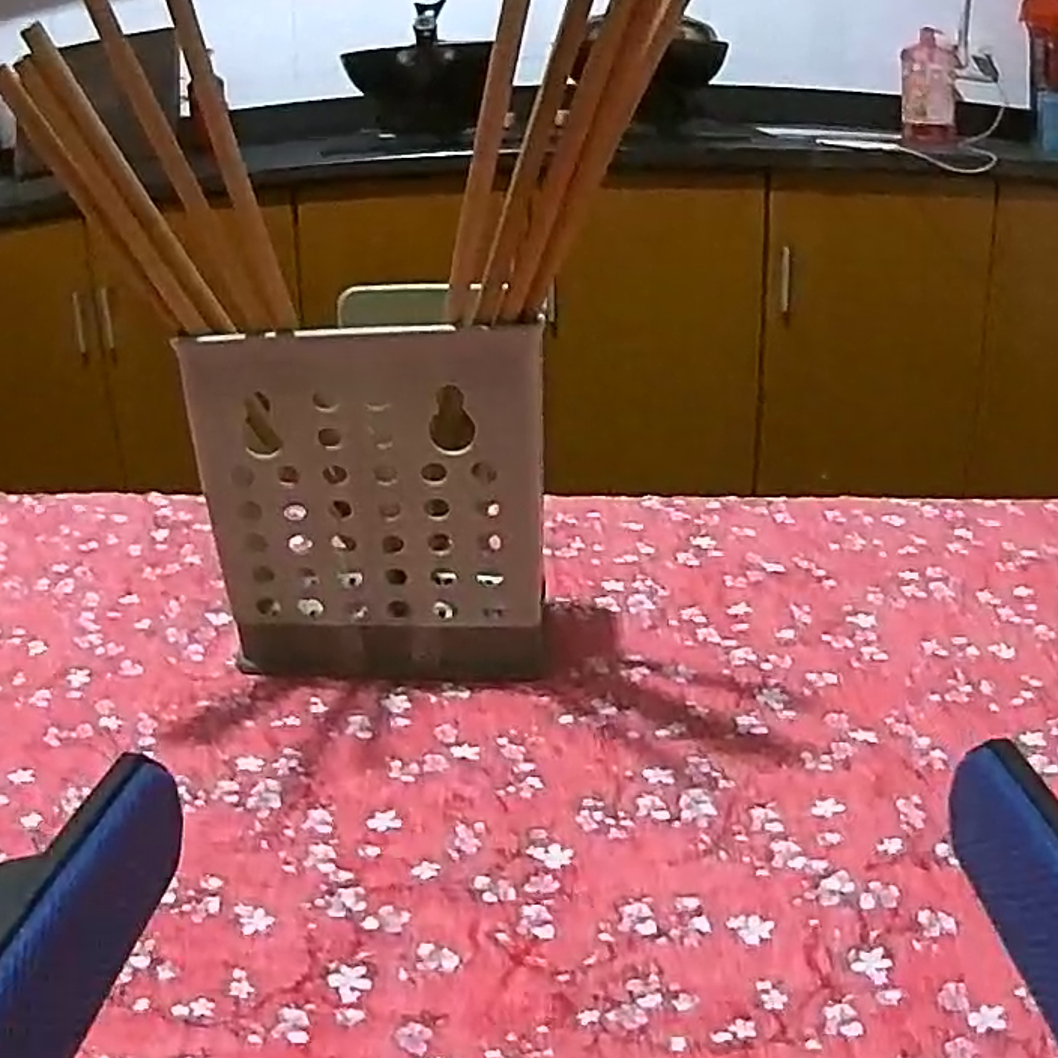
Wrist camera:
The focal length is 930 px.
**In image coordinates, must the chopstick at pixel x=265, y=283 move up or down to reach the pale perforated utensil holder at pixel x=373, y=466?**
down

**Robot gripper fingers open to 55 millimetres: is the pale perforated utensil holder at pixel x=373, y=466 narrow enough to fit between them? (yes/no)**
no

**Give the horizontal direction the chopstick at pixel x=265, y=283 has to move in to be centred in the image.**
right

